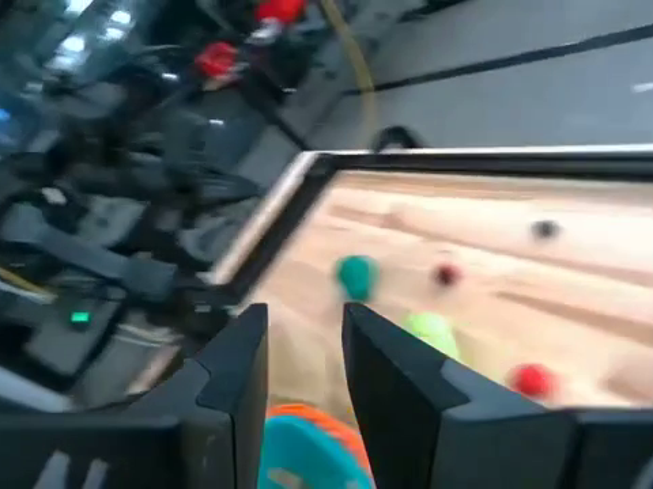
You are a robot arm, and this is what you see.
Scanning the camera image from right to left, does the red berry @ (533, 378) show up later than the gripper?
no

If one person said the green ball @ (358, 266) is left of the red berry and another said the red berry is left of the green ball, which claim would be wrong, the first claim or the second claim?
the second claim

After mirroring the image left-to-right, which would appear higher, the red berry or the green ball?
the green ball

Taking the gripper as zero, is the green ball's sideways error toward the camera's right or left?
right

